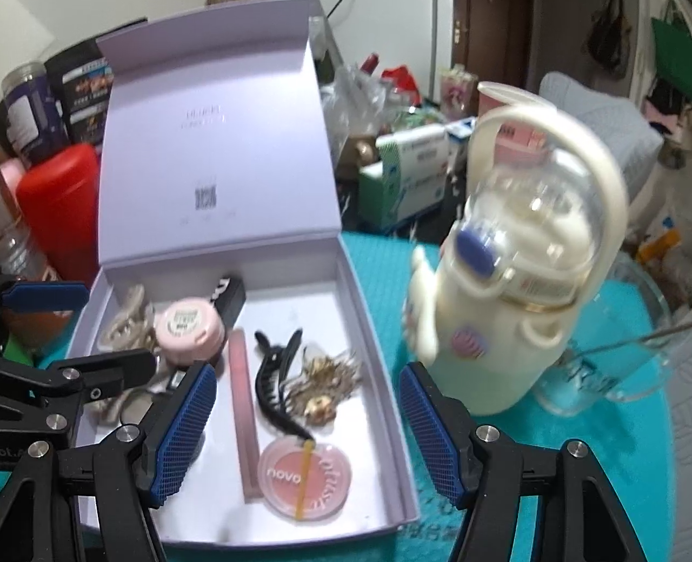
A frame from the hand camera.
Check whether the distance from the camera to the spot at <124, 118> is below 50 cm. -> Yes
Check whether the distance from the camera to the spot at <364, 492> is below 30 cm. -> Yes
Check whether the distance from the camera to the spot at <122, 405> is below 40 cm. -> Yes
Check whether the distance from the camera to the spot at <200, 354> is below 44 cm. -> Yes
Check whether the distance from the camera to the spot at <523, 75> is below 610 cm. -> Yes
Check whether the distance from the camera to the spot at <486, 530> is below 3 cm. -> No
